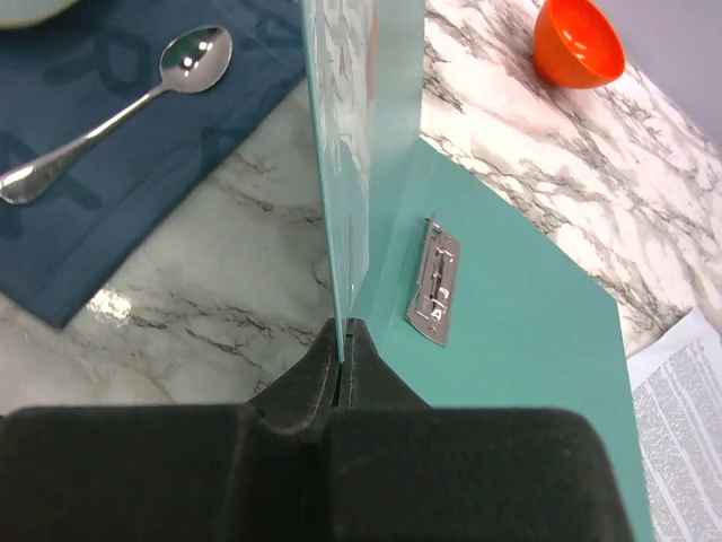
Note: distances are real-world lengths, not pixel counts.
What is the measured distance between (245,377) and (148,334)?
5.8 cm

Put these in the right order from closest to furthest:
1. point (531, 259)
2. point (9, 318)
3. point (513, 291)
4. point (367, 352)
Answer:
point (367, 352)
point (9, 318)
point (513, 291)
point (531, 259)

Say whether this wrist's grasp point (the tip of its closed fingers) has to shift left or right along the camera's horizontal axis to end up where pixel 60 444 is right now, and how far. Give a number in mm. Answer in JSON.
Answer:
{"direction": "left", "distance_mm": 16}

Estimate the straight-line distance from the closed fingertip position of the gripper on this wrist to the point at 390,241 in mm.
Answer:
124

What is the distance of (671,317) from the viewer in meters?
0.468

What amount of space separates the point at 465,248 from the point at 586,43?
0.353m

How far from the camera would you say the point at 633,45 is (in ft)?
1.988

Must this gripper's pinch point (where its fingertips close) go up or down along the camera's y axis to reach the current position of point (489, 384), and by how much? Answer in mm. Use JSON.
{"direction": "down", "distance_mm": 44}

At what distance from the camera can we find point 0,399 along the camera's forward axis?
0.204 metres

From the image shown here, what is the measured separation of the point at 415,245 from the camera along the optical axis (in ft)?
0.909

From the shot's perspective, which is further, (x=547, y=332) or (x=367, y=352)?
(x=547, y=332)

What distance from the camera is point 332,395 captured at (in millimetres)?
87

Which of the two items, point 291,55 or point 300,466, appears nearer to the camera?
point 300,466

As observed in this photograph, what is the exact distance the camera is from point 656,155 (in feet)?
1.849

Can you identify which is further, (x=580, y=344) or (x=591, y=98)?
(x=591, y=98)

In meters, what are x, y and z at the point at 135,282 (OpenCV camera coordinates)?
(-0.126, 0.005, 0.244)

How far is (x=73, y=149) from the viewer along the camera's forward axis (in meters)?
0.244

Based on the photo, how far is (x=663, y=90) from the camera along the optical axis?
0.635 m

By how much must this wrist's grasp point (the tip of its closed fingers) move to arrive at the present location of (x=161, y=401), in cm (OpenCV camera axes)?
(-10.1, 4.8, 8.4)

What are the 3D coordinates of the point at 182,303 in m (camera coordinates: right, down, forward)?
(-0.104, 0.017, 0.252)

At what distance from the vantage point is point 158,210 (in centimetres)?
25.6

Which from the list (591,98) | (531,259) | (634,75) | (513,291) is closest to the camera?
(513,291)

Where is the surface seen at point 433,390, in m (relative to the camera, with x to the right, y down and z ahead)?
(0.036, 0.060, 0.228)

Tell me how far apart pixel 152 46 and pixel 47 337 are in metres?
0.190

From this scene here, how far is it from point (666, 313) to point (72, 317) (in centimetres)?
52.9

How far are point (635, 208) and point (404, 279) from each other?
1.268ft

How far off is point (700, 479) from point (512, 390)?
288mm
